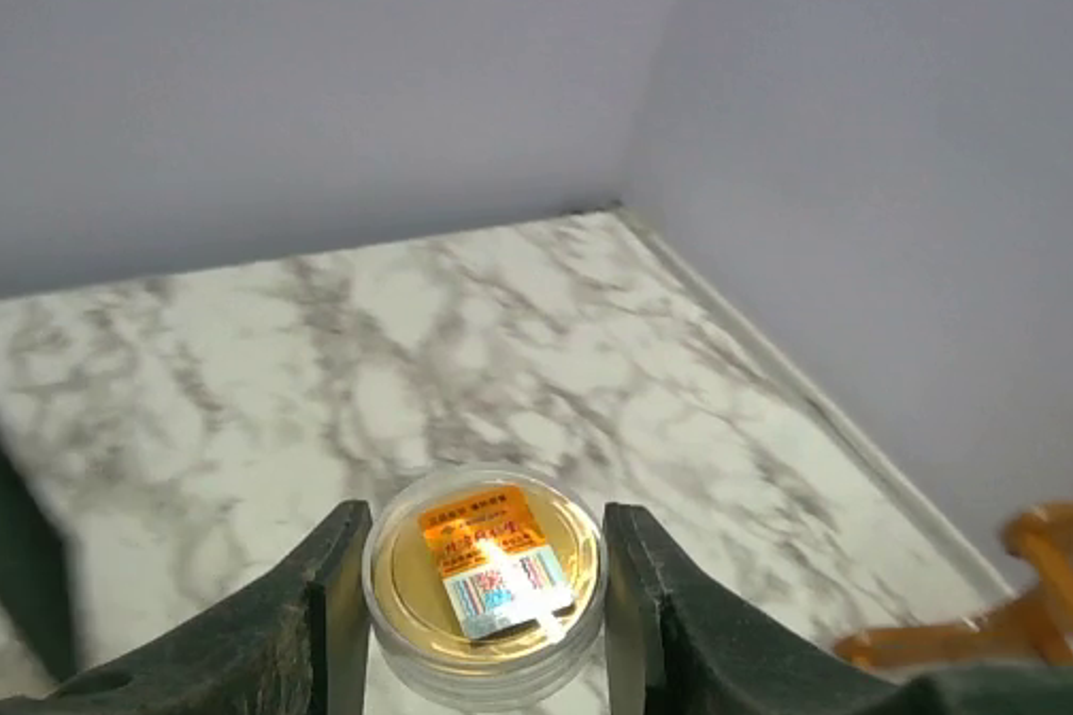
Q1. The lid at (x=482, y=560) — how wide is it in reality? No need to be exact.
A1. 37 millimetres

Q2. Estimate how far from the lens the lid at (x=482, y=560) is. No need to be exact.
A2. 132 millimetres

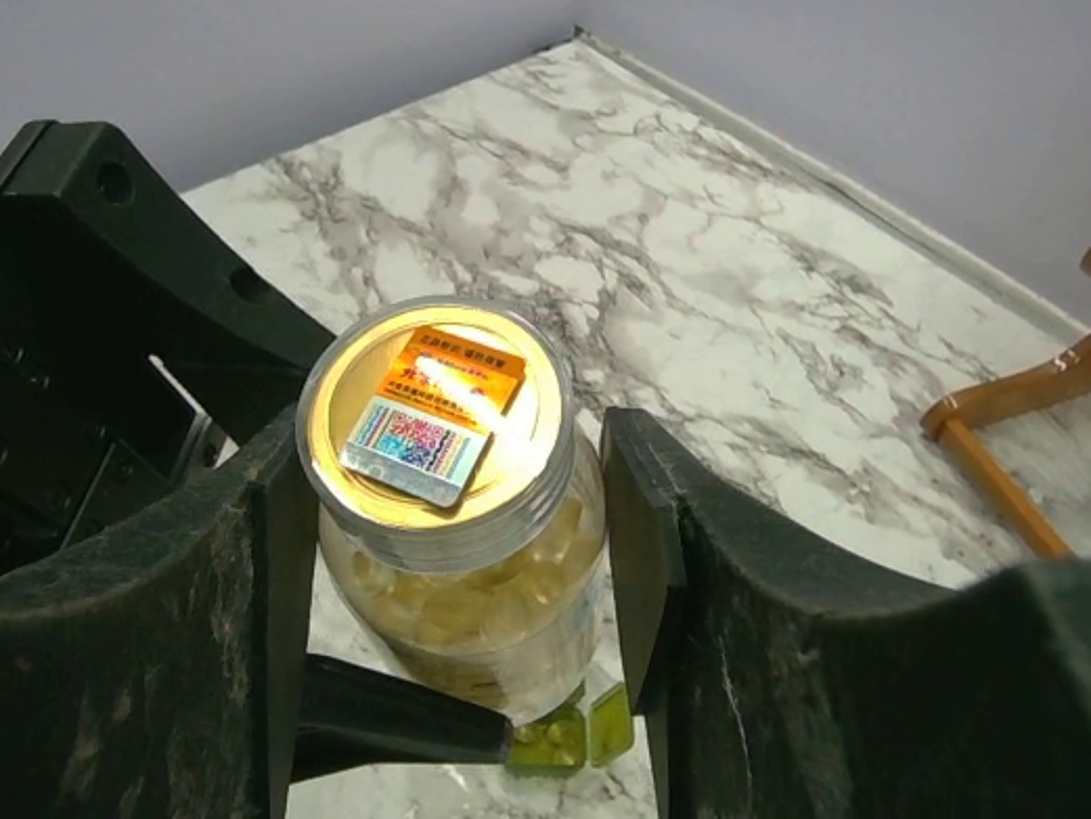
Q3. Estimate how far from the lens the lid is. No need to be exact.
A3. 108 millimetres

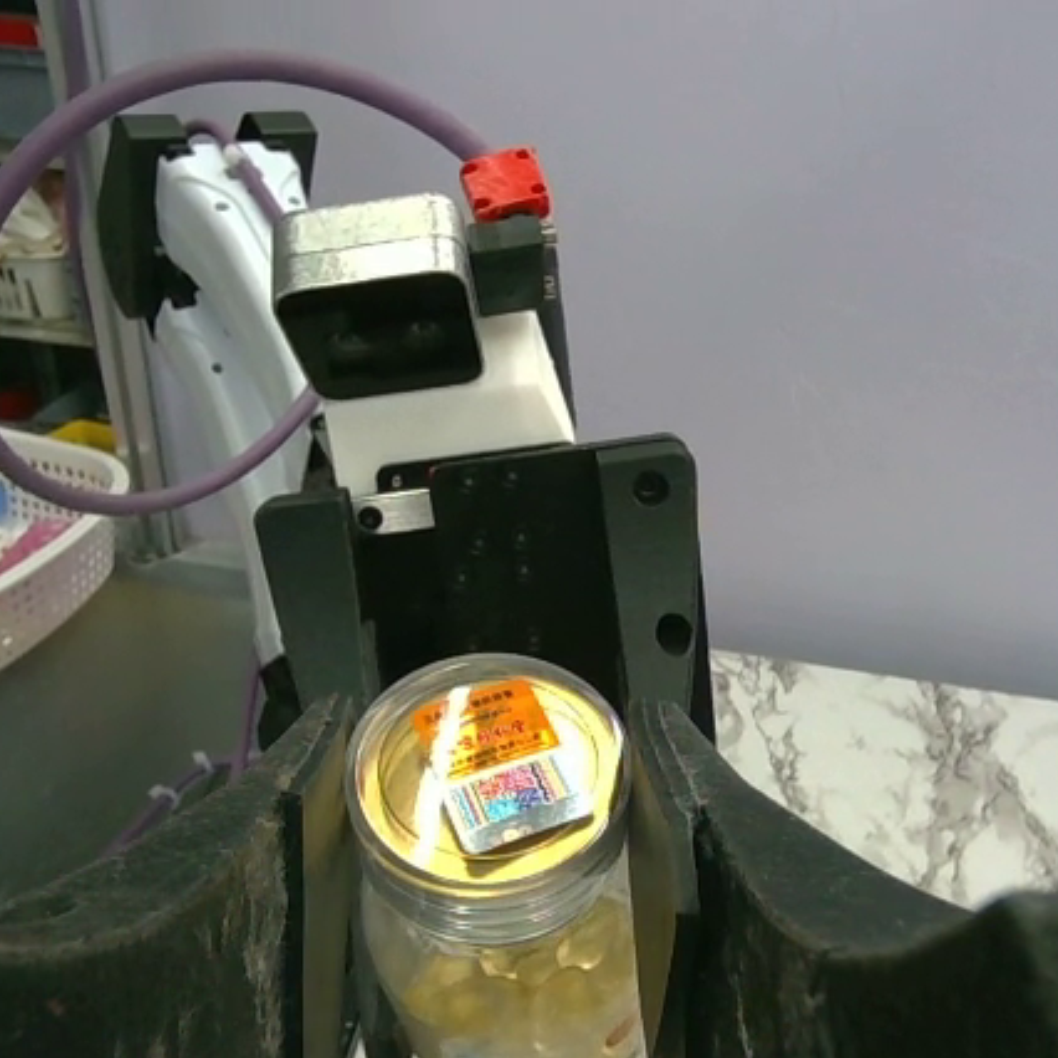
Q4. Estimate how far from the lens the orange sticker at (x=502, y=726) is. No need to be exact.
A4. 138 millimetres

